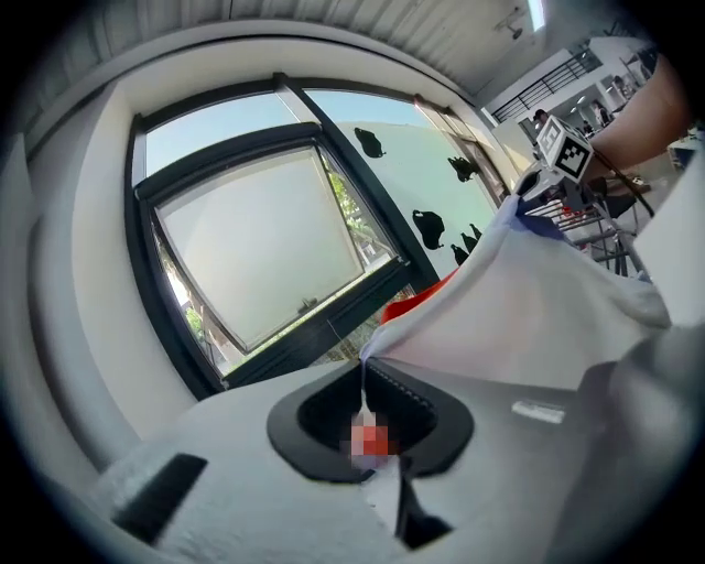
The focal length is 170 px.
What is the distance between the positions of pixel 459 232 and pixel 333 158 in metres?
0.948

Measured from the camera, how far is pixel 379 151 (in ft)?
2.864

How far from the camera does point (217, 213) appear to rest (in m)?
0.536

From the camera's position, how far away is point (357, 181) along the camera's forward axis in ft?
2.201

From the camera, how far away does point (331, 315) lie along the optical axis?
0.531 meters

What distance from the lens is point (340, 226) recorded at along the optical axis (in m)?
0.861

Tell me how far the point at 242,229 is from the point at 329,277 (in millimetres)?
474

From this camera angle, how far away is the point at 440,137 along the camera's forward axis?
4.343 feet

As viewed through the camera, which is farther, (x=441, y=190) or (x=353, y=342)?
(x=441, y=190)

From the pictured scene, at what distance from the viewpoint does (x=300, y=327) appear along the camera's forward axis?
0.485m

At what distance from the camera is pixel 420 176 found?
98.3 centimetres

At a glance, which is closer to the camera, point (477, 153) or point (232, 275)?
point (232, 275)

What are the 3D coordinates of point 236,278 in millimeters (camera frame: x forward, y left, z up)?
(611, 509, 1)

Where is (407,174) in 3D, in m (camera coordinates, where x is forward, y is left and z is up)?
(0.930, -0.313, 0.656)

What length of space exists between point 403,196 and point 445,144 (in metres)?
1.210

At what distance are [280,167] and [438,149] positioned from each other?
1.431 m

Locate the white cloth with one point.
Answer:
(529, 318)

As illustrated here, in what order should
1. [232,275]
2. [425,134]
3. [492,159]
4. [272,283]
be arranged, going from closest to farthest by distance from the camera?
[232,275], [272,283], [425,134], [492,159]
